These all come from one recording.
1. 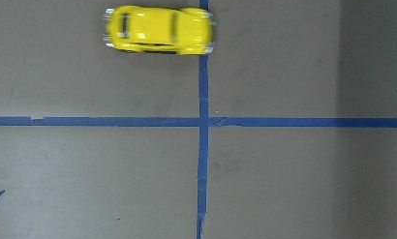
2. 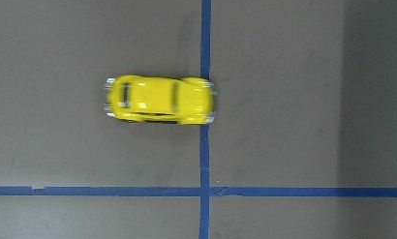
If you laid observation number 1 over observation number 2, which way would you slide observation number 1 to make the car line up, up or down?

down

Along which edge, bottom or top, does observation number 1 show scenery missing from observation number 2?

bottom

